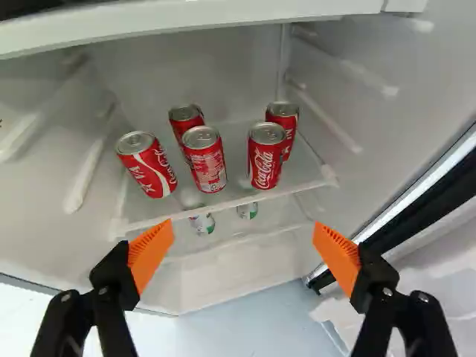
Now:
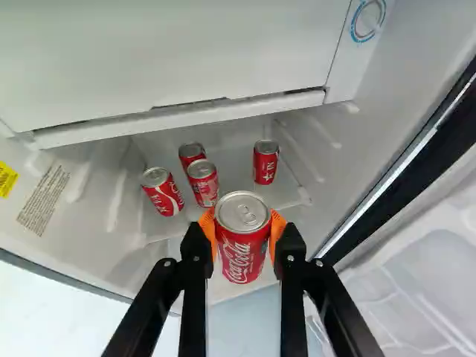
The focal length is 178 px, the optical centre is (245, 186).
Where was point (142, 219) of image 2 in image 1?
[125, 201]
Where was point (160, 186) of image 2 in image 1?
[141, 154]
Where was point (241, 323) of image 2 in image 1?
[247, 327]
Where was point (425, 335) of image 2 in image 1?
out of view
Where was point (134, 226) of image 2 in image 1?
[113, 209]
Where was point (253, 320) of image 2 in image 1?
[261, 324]
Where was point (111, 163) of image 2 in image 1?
[78, 124]
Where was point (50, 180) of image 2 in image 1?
out of view
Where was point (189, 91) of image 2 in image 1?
out of view
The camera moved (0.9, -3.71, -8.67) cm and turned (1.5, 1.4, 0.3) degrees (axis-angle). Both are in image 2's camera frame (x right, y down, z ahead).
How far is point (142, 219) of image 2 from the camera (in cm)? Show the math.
Same point in image 1: (125, 201)
Lens distortion: small
With the camera's turn undone = (125, 201) rotated by (-1.5, -1.4, -0.3) degrees = (118, 207)
Shift in x = 118 - 142 = -24 px
Pixels from centre = 118 - 245 = -127 px
Depth = (focal length * move right - pixels from centre * move ahead) / shift = (178 * 0.9 - (-127) * (-8.67)) / (-24) = (160.2 - 1101.09) / (-24) = -940.89 / (-24) = 39.2 cm
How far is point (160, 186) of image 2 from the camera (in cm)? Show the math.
Same point in image 1: (141, 154)
Lens distortion: small
With the camera's turn undone = (141, 154) rotated by (-1.5, -1.4, -0.3) degrees = (135, 159)
Shift in y = 159 - 186 = -27 px
Pixels from centre = 159 - 186 = -27 px
Depth = (focal length * move down - pixels from centre * move ahead) / shift = (178 * (-3.71) - (-27) * (-8.67)) / (-27) = (-660.38 - 234.09) / (-27) = -894.47 / (-27) = 33.1 cm
